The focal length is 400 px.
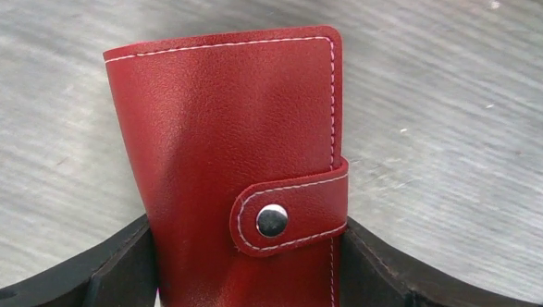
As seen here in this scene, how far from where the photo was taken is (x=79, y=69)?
5.73 inches

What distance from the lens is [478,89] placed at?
152 millimetres

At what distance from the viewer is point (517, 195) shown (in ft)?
0.526

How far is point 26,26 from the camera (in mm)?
142

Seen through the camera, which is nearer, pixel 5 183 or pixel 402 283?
pixel 402 283

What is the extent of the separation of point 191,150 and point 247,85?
0.075 ft

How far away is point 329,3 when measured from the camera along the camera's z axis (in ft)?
0.474

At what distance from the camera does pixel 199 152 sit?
0.108m

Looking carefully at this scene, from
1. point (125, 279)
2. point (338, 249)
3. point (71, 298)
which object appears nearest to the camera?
point (71, 298)

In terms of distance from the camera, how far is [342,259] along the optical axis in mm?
129

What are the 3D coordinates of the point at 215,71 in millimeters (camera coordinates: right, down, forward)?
(-15, -21, 104)

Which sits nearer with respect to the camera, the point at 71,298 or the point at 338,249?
the point at 71,298

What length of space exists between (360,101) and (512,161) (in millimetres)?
64

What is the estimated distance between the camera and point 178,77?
104 mm

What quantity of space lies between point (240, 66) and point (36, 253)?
4.79 inches

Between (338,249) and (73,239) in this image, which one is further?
(73,239)

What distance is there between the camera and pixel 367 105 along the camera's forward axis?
0.498 feet

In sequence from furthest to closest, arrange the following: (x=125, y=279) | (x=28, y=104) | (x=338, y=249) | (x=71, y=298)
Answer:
(x=28, y=104)
(x=338, y=249)
(x=125, y=279)
(x=71, y=298)

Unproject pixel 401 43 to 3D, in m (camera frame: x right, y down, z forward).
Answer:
(0.047, -0.039, 0.148)

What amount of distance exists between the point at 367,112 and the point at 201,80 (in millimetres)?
72

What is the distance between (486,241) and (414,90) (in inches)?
2.74

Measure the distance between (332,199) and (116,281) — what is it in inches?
2.48

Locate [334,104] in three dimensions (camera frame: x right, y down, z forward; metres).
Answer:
(0.018, -0.014, 0.116)
